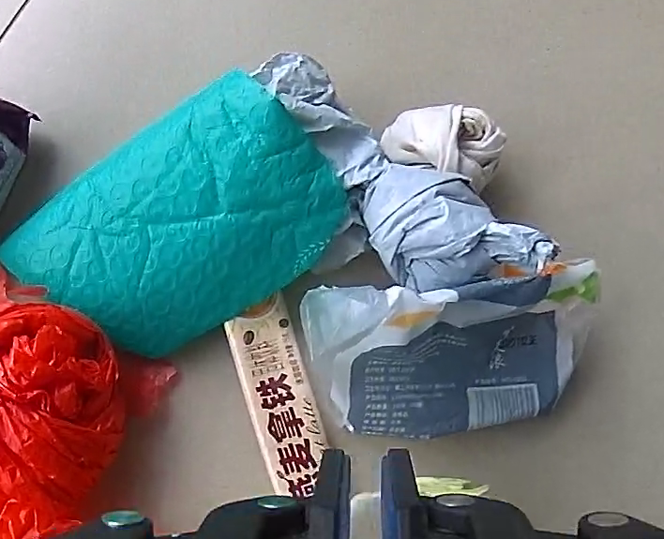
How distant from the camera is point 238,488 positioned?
266 mm

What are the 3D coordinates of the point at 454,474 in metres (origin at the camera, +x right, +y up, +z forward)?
(0.050, -0.085, 0.279)

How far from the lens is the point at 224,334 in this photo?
28.3cm

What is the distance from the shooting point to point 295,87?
0.868 ft

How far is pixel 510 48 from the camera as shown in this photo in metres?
0.35

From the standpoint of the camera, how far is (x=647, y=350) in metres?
0.31

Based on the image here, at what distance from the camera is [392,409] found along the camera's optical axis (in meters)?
0.26

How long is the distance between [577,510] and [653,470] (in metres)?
0.04

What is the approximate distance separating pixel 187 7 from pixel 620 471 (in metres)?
0.30

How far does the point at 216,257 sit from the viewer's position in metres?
0.26

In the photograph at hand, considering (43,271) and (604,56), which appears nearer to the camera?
(43,271)

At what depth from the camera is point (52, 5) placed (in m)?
0.32

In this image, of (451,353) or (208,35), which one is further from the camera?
(208,35)

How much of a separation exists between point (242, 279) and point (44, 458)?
100 millimetres

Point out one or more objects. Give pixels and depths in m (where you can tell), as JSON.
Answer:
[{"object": "clear wrapper", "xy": [446, 368]}, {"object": "orange bag", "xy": [14, 425], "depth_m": 0.219}, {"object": "latte sachet", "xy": [277, 387], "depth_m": 0.271}, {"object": "teal mailer", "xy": [183, 218], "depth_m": 0.256}]

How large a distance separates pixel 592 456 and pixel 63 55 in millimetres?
311

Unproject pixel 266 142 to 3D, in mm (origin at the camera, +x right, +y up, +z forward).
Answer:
(-24, 46, 250)
